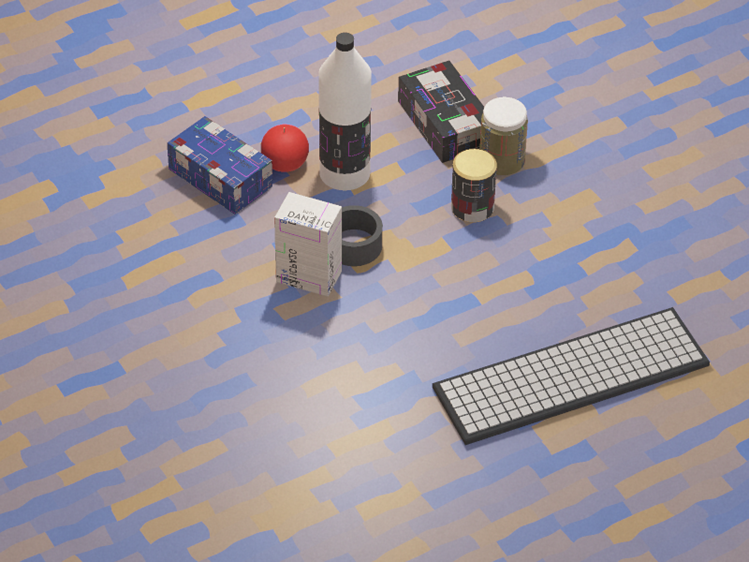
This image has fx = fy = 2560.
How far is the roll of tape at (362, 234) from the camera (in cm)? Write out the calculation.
Physical size ≈ 10.4 cm
Edge pixels: (362, 206), (362, 265)
Size in the image = 265 - 206 = 59 px
Depth = focal length * physical size / size in the image = 2560 * 10.4 / 59 = 451.3 cm
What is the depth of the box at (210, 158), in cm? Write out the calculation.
Physical size ≈ 17.6 cm
Edge pixels: (178, 136), (261, 193)
Size in the image = sqrt((261 - 178)^2 + (193 - 136)^2) = 101 px
Depth = focal length * physical size / size in the image = 2560 * 17.6 / 101 = 446.1 cm
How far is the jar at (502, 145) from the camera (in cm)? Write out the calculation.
Physical size ≈ 13.5 cm
Edge pixels: (501, 174), (506, 98)
Size in the image = sqrt((506 - 501)^2 + (174 - 98)^2) = 76 px
Depth = focal length * physical size / size in the image = 2560 * 13.5 / 76 = 454.7 cm
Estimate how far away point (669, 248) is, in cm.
433.7
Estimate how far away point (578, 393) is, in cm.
409.4
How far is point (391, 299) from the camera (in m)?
4.25
